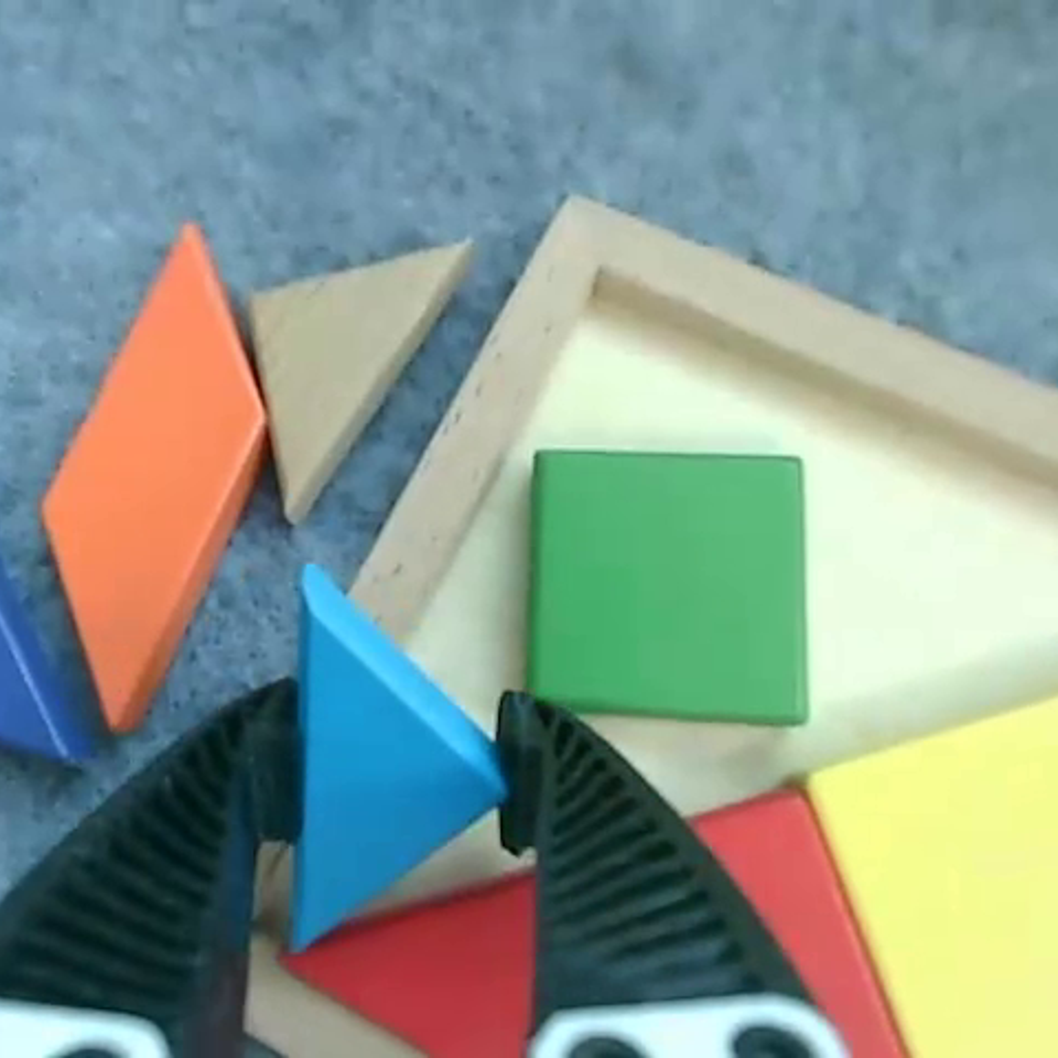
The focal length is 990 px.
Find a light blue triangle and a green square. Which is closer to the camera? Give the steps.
Light blue triangle: pixel (364, 739), depth ≈ 10.6 cm
Green square: pixel (664, 585), depth ≈ 13.1 cm
Compare the depths: 10.6 < 13.1
Closer to the camera: light blue triangle
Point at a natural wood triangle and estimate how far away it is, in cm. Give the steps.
Position in the image: (340, 355)
Endpoints: (253, 298), (389, 387)
Size in pixels = √((389 − 253)² + (387 − 298)²) = 163 px
Real size ≈ 2.4 cm
Depth = focal length × real size ÷ size in pixels = 990 × 2.4 ÷ 163 = 14.6 cm
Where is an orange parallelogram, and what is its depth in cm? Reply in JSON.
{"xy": [153, 510], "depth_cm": 14.1}
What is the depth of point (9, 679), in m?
0.138
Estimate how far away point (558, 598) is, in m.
0.131
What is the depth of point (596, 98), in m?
0.157
